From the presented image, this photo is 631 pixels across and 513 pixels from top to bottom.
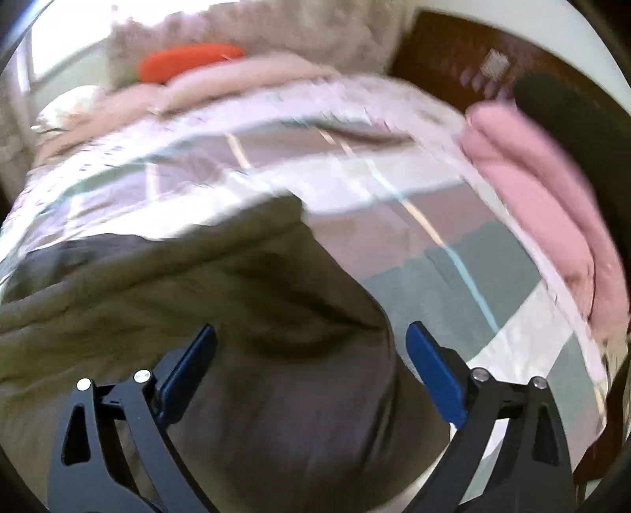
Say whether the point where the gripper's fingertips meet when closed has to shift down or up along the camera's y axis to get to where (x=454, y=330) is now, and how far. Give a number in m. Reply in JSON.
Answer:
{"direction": "down", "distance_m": 0.057}

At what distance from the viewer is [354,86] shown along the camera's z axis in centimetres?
83.0

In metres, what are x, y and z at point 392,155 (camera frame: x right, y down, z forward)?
(0.180, -0.224, 0.480)

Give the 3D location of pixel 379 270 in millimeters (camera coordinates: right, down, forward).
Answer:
(87, 18, 301)

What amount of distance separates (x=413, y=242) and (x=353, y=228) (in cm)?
9.1

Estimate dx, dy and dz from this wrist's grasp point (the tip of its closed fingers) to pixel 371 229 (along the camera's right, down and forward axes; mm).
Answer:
(86, -75, 211)

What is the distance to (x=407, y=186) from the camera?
41.5 cm

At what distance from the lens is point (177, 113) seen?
623mm

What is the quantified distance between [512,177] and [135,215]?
2.607 ft

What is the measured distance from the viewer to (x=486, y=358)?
232 millimetres

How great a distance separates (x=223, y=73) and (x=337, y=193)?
74.0cm

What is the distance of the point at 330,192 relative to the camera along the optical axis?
382 millimetres

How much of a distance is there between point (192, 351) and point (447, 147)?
0.732 metres

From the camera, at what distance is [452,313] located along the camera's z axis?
27.0cm

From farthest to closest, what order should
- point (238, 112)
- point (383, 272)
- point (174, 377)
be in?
point (238, 112), point (383, 272), point (174, 377)

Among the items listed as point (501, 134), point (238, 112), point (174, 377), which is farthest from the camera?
point (238, 112)

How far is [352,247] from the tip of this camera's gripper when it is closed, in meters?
0.203

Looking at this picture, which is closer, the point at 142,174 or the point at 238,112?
the point at 142,174

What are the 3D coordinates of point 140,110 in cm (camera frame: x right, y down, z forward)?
(-64.7, -55.2, 61.6)

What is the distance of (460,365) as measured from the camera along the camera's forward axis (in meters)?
0.072

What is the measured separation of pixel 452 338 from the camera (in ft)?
0.821

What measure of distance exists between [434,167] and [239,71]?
77.3cm

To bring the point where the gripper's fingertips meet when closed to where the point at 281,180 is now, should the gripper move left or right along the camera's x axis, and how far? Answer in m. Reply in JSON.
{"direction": "left", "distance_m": 0.051}

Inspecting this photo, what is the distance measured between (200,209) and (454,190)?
0.483 metres

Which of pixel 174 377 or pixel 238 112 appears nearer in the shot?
pixel 174 377

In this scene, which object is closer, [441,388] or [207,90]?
[441,388]

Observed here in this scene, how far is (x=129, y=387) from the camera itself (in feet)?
0.177
